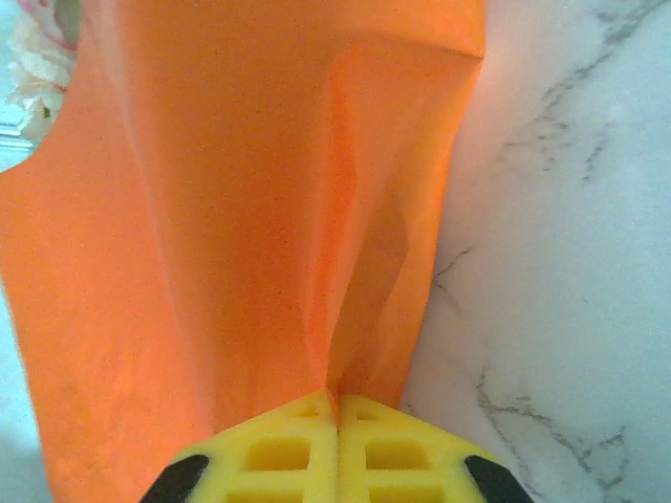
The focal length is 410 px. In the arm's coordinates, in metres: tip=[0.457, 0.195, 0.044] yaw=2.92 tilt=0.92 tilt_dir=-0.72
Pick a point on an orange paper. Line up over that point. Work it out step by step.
Orange paper: pixel (220, 220)
Where the gripper would land: (417, 385)
Gap right in the image ≈ -0.073 m
Gap up in the image ≈ 0.046 m
Image right, in the arm's axes = (cos(yaw), sin(yaw)) = (cos(2.92), sin(2.92)) = (-0.976, 0.220)
Image up, in the arm's axes = (-sin(yaw), cos(yaw)) = (-0.220, -0.976)
Move = gap right × image right + gap up × image up = -0.073 × (-0.976, 0.220) + 0.046 × (-0.220, -0.976) = (0.061, -0.061) m
Target = tip + move = (0.457, 0.195) + (0.061, -0.061) = (0.518, 0.134) m
Distance to move = √(0.061² + (-0.061)²) = 0.086 m
Lined up to begin with (within 0.02 m)? 0.086 ≥ 0.02, so no
